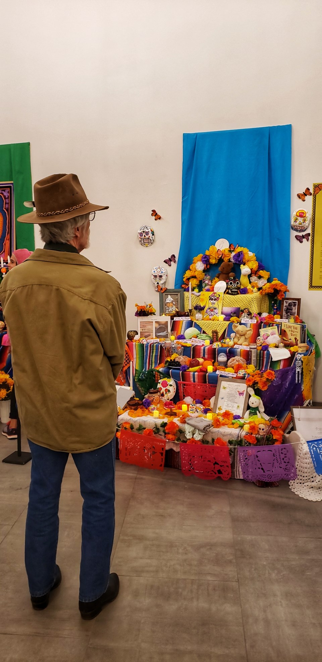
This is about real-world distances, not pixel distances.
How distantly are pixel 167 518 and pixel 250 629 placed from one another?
0.76 metres

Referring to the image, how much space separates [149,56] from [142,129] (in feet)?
2.25

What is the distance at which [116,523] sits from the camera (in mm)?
2209

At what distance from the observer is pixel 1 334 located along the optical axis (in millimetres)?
3660

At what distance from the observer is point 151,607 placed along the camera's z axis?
166cm

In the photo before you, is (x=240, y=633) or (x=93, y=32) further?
(x=93, y=32)

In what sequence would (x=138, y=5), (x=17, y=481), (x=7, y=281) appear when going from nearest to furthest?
1. (x=7, y=281)
2. (x=17, y=481)
3. (x=138, y=5)

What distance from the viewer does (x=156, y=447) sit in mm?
2740

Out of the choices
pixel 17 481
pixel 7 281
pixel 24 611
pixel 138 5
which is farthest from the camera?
pixel 138 5

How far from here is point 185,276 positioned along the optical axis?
424 centimetres

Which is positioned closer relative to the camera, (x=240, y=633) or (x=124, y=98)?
(x=240, y=633)

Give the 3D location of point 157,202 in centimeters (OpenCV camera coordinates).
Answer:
(-4, -134, 439)

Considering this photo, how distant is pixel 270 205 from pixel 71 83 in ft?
8.09

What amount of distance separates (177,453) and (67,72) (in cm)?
404

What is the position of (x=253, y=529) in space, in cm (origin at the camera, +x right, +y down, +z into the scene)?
(47, 102, 216)

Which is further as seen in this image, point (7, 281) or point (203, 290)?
point (203, 290)

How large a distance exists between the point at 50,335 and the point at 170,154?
349 cm

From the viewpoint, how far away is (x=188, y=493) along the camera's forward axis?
2.50m

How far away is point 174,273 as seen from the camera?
443 cm

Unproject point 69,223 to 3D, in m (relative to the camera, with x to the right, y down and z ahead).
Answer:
(-0.30, -0.36, 1.40)

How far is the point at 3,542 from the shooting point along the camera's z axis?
207 centimetres

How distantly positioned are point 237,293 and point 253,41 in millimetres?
2376

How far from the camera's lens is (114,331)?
138 centimetres
